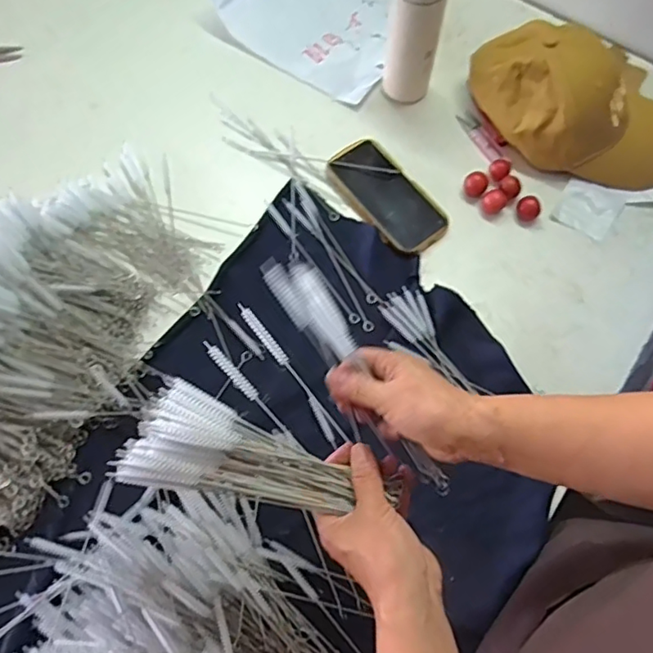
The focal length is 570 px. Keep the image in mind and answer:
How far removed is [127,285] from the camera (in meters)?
0.654

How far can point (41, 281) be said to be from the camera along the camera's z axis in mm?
614

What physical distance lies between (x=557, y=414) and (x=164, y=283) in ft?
1.550

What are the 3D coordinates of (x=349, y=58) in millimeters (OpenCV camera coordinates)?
(31, -373, 798)

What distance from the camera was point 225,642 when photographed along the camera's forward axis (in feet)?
1.678

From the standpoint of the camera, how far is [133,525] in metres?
0.541

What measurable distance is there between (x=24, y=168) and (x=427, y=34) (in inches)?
20.84

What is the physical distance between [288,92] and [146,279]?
321mm

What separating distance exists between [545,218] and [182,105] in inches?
19.57

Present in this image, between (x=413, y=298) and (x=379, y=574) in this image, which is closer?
(x=379, y=574)

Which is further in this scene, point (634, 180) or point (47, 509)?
point (634, 180)

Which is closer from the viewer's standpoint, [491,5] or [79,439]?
[79,439]

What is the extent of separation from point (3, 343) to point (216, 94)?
425 millimetres

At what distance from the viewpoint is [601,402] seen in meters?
0.364

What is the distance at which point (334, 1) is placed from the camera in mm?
834

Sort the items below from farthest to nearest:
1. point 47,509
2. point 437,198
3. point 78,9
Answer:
point 78,9, point 437,198, point 47,509

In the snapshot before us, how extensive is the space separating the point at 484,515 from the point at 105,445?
40.4 centimetres

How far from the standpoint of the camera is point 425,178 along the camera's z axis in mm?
733

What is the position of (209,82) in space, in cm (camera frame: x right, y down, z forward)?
(-16.0, -33.4, 78.3)

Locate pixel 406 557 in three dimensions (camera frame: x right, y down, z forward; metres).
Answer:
(0.053, 0.154, 0.382)

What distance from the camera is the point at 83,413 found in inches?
23.06

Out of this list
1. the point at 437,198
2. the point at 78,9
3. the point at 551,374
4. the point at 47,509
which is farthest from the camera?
the point at 78,9

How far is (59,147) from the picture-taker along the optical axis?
0.749m
